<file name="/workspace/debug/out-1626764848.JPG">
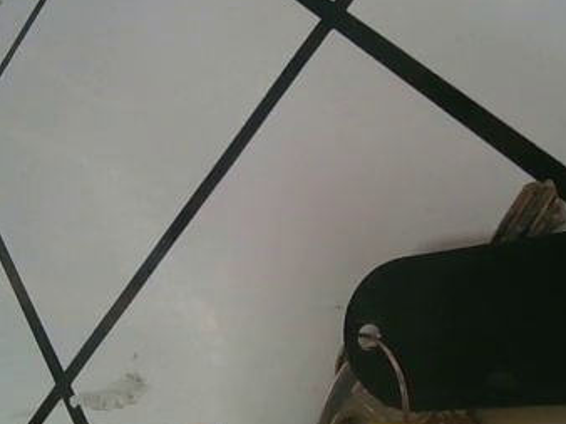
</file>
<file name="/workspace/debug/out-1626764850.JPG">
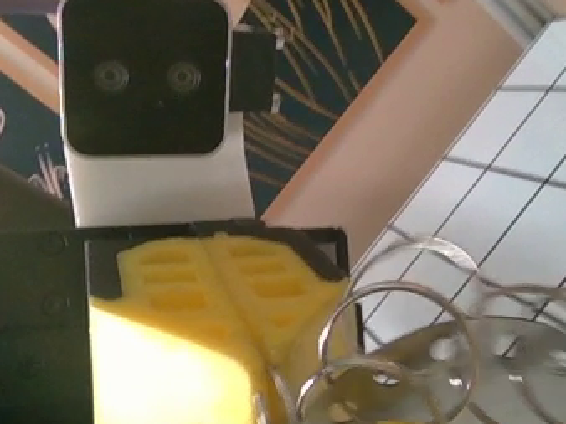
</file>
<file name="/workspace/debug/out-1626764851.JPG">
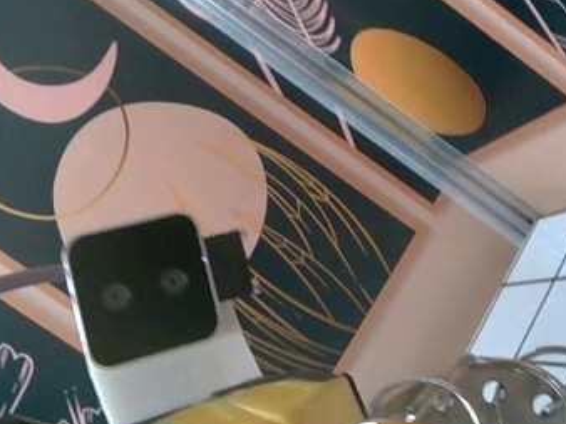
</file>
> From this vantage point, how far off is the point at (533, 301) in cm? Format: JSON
{"estimate_cm": 71.6}
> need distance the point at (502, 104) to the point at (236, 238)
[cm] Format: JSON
{"estimate_cm": 56.5}
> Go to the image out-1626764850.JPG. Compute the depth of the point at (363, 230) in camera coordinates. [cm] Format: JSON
{"estimate_cm": 81.7}
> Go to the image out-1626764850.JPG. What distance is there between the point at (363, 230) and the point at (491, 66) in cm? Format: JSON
{"estimate_cm": 25.7}
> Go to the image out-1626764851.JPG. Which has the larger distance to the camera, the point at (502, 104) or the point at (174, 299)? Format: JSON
{"estimate": "point at (502, 104)"}
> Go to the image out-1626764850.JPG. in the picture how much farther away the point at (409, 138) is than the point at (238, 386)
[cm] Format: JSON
{"estimate_cm": 71.5}
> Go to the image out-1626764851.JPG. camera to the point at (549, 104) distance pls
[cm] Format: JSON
{"estimate_cm": 66.9}
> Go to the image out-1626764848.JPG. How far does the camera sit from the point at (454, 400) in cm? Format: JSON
{"estimate_cm": 9.2}
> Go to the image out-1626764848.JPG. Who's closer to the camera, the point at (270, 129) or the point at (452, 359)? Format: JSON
{"estimate": "point at (452, 359)"}
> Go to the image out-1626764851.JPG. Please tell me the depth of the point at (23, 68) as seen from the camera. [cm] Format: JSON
{"estimate_cm": 77.9}
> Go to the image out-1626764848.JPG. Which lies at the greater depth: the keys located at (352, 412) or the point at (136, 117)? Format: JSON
{"estimate": "point at (136, 117)"}
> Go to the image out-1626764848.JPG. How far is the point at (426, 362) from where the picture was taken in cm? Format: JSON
{"estimate_cm": 9.5}
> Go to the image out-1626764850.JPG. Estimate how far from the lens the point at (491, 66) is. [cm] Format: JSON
{"estimate_cm": 81.8}
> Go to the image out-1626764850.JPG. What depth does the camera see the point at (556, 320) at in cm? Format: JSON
{"estimate_cm": 45.1}
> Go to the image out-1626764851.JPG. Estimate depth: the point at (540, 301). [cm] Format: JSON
{"estimate_cm": 70.2}
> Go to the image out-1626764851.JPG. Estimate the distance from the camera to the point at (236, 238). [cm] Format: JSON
{"estimate_cm": 22.5}
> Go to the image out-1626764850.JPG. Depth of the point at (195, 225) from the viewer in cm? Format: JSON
{"estimate_cm": 17.0}
